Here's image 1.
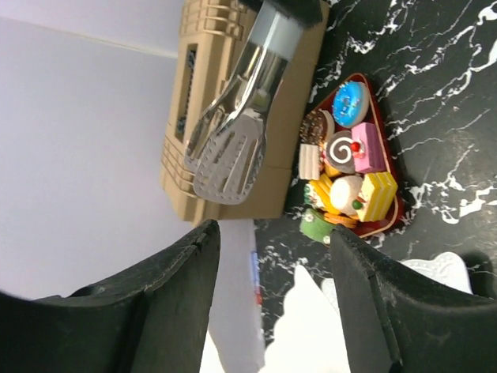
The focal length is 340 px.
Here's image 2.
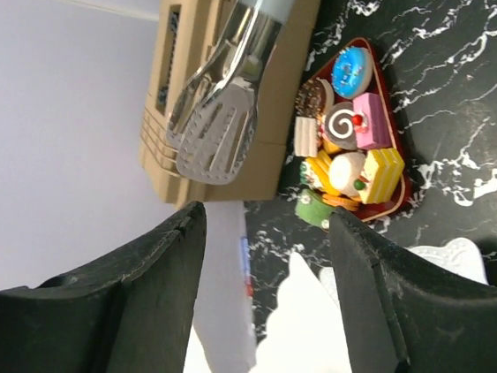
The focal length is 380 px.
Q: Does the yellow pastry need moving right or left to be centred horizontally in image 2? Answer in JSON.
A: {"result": "left"}
